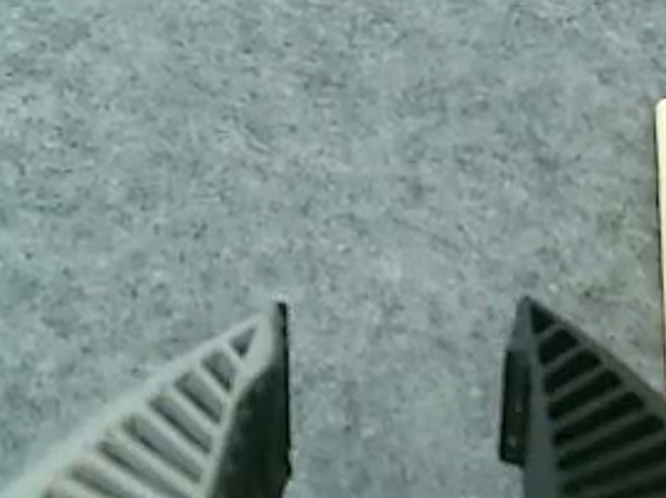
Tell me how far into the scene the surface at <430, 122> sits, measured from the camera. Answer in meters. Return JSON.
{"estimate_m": 0.255}

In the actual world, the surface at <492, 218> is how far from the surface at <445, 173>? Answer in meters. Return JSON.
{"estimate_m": 0.015}

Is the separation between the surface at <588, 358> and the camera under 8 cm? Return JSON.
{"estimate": false}

